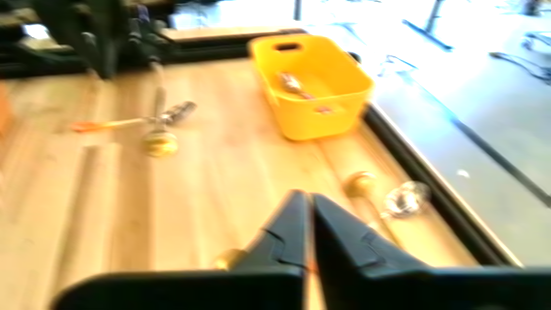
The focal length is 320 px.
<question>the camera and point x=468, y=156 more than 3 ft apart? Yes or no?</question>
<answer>Yes</answer>
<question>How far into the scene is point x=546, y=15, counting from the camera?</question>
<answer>Approximately 12 ft</answer>
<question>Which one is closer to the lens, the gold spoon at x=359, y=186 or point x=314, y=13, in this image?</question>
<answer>The gold spoon at x=359, y=186</answer>
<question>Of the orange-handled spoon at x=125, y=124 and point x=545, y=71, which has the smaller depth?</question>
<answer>The orange-handled spoon at x=125, y=124</answer>
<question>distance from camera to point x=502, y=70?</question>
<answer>Approximately 8 ft</answer>
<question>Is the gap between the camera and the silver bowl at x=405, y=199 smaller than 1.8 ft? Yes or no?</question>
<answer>Yes</answer>
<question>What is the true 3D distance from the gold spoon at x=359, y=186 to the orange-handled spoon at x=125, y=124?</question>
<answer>Approximately 1 ft</answer>
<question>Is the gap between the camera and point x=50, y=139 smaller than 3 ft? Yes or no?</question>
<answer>Yes</answer>
